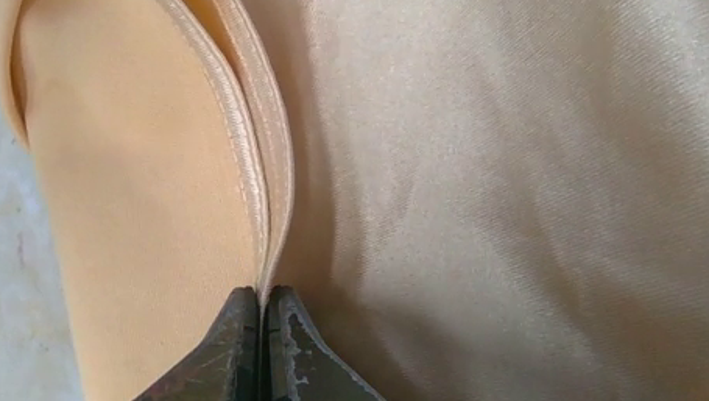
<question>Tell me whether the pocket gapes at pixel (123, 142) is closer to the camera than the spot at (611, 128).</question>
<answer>No</answer>
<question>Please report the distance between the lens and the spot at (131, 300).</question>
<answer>16.7 cm</answer>
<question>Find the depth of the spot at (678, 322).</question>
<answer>11.4 cm</answer>
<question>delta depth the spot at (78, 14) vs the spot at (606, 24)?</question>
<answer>4.4 cm</answer>
